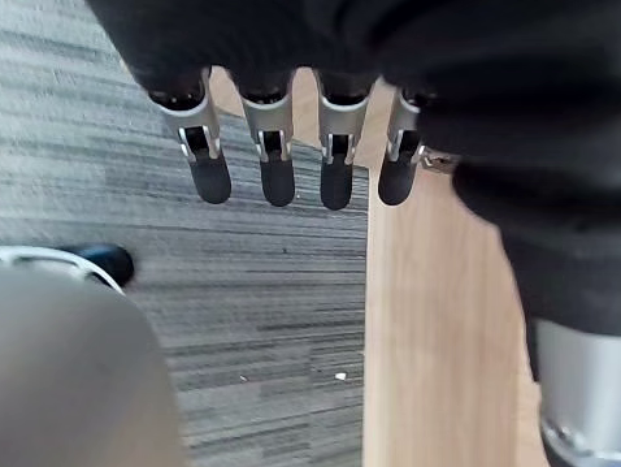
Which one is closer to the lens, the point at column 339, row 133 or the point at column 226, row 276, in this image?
point at column 339, row 133

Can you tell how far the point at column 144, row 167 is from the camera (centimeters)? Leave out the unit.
59.8

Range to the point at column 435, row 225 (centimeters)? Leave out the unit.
74.2

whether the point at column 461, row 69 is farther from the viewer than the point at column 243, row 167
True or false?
false

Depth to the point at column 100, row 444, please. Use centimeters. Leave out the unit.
15.0

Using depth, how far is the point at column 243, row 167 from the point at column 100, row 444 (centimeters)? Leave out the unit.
54.4

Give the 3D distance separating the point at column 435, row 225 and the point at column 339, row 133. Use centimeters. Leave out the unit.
63.0

